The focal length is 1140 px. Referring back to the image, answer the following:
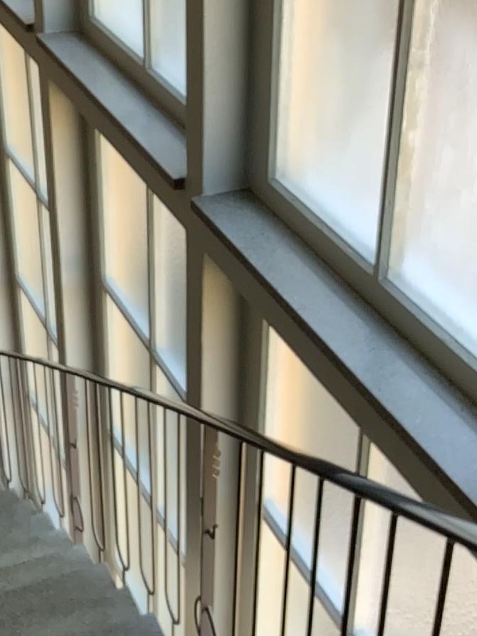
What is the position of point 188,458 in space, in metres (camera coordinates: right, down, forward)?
(-0.17, 0.48, 3.94)

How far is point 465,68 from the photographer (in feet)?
7.75

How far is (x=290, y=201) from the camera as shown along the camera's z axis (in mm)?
3233

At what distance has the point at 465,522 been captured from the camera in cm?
220

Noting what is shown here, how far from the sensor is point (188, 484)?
3938mm

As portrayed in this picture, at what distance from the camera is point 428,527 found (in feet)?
6.94

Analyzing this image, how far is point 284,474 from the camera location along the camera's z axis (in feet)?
8.48

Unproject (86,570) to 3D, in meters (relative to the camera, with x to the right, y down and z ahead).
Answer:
(-0.60, 1.00, 4.62)

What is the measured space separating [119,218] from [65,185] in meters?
0.45

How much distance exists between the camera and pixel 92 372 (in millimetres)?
5011

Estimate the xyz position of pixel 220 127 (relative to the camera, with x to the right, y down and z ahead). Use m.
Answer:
(-0.05, -0.55, 3.28)

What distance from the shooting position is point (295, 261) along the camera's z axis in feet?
10.1

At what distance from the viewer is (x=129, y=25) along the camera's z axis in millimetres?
4073
